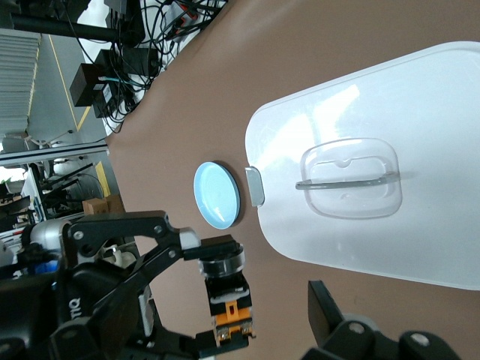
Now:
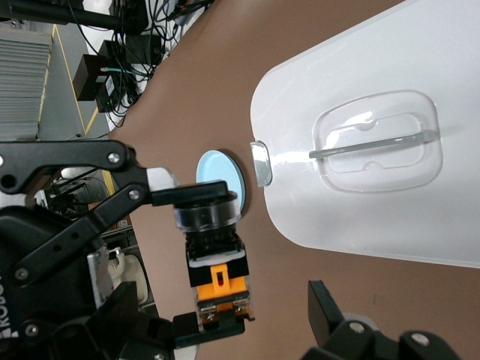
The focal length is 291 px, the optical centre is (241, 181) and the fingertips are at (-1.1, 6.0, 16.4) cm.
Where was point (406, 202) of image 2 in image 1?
[375, 228]
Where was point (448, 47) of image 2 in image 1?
[407, 109]
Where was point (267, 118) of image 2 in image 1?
[260, 147]
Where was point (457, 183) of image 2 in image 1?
[413, 216]
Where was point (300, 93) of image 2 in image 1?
[289, 130]
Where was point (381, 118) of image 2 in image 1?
[355, 158]
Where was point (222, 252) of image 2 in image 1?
[233, 291]
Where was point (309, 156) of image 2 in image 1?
[296, 187]
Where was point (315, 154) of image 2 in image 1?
[301, 186]
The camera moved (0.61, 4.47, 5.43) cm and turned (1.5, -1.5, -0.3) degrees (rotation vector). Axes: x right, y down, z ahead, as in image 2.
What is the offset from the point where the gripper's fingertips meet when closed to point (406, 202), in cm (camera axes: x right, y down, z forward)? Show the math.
Match in image 1: (375, 228)
Lens distortion: small
Without the rotation = (375, 228) rotated by (-1.5, 1.5, 0.3) degrees = (385, 237)
Parallax in y = 237 - 202 = 35 px
Pixels from centre = 237 - 181 = 56 px
Depth = (focal length * move down - pixels from centre * move ahead) / parallax = (291 * 4.47 - 56 * 5.43) / 35 = (1300.77 - 304.08) / 35 = 996.69 / 35 = 28.5 cm
Right of the camera = (x - centre x) * depth / focal length = (406 - 241) * 28.5 / 291 = 16.2 cm
Down from the camera = (y - centre y) * depth / focal length = (202 - 181) * 28.5 / 291 = 2.1 cm
From the fingertips = (right, down, depth) - fingertips = (16.2, 2.1, 28.5) - (-1.1, 6.0, 16.4) = (17.3, -3.9, 12.1) cm
Between the fingers? no
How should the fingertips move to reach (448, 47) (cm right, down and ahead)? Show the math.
Match in image 1: (407, 109)
Lens distortion: small
Without the rotation = (407, 109) rotated by (-1.5, 1.5, 0.3) degrees = (417, 117)
Parallax in y = 117 - 47 = 70 px
Pixels from centre = 117 - 181 = -64 px
Depth = (focal length * move down - pixels from centre * move ahead) / parallax = (291 * 4.47 - (-64) * 5.43) / 70 = (1300.77 - (-347.52)) / 70 = 1648.29 / 70 = 23.5 cm
Right of the camera ~ 16.9 cm
Down from the camera ~ -11.0 cm
From the fingertips = (right, down, depth) - fingertips = (16.9, -11.0, 23.5) - (-1.1, 6.0, 16.4) = (18.0, -17.0, 7.1) cm
Between the fingers? no
